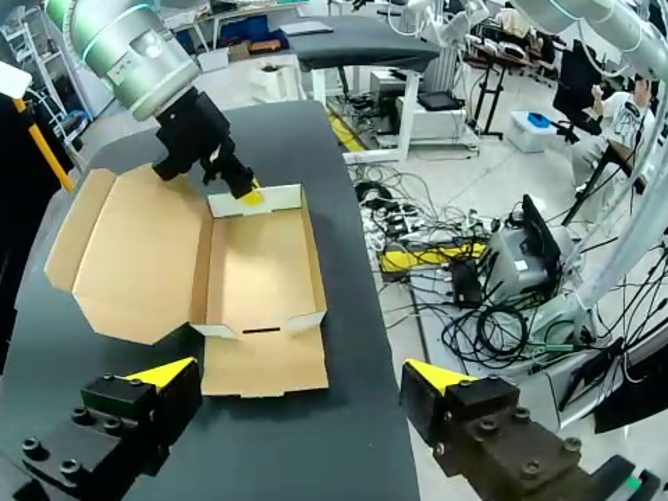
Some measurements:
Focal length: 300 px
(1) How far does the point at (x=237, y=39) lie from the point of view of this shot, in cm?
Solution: 329.9 centimetres
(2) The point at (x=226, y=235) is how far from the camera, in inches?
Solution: 16.0 inches
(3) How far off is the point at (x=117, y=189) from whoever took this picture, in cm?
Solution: 28.6 centimetres
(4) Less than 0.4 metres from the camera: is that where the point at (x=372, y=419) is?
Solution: yes
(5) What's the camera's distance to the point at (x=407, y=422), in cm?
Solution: 27.3 centimetres
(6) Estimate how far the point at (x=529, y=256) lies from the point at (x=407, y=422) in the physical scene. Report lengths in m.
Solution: 0.948 metres
